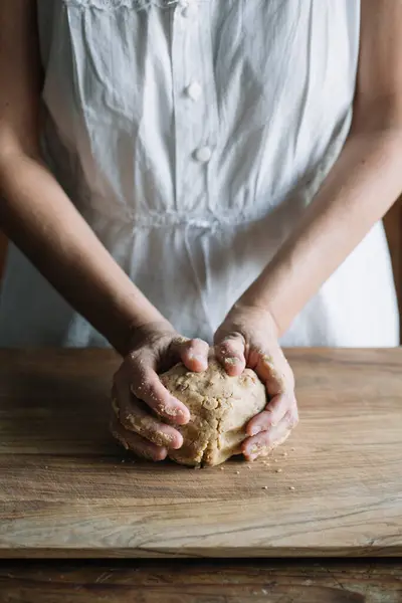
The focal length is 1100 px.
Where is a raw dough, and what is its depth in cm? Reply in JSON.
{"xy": [214, 411], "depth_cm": 116.1}
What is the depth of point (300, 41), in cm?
130.1
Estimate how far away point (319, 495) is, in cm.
111.7
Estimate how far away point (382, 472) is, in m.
1.16
